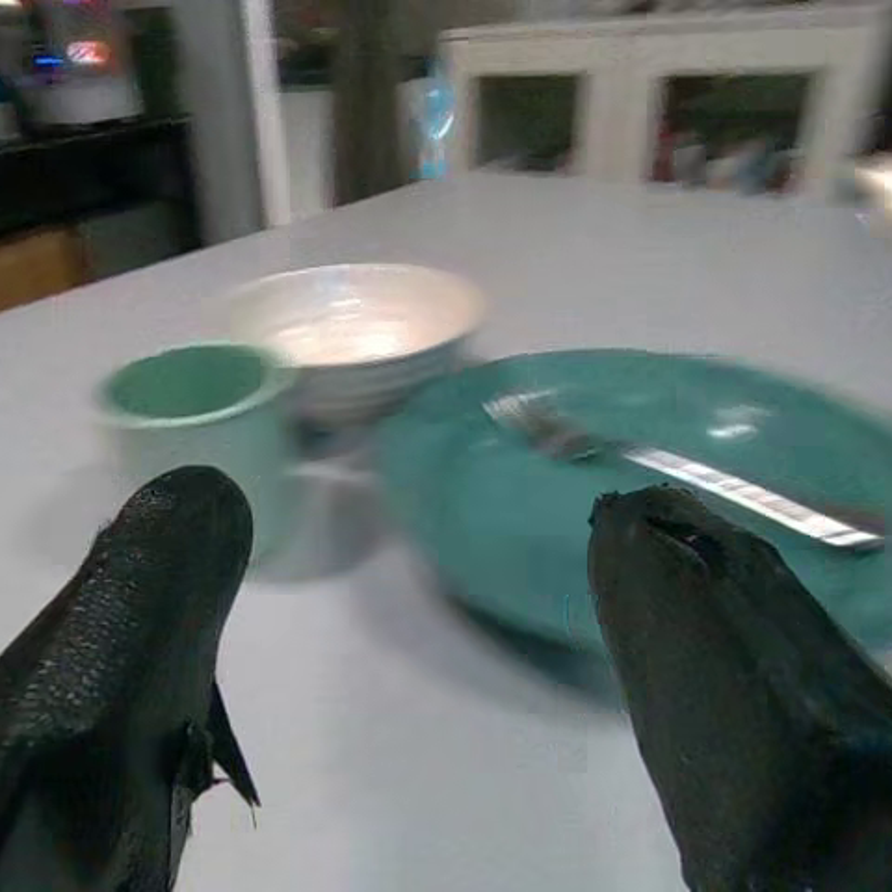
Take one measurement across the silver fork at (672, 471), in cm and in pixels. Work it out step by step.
Physical span ≈ 18.1 cm
Opposite edges: (484, 403), (878, 547)
Span in pixels = √((878 - 484)² + (547 - 403)²) = 419 px
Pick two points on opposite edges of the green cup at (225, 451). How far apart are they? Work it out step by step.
Physical span ≈ 7.4 cm
Opposite edges: (115, 453), (293, 450)
Span in pixels = √((293 - 115)² + (453 - 450)²) = 178 px
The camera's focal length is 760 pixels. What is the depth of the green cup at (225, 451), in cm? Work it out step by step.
Depth = focal length · physical span / span in pixels = 760 · 7.4 / 178 = 31.6 cm
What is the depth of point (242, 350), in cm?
35.3
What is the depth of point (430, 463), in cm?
35.5
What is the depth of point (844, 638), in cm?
6.6
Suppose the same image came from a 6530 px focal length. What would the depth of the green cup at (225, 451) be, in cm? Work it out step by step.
Depth = focal length · physical span / span in pixels = 6530 · 7.4 / 178 = 271.5 cm
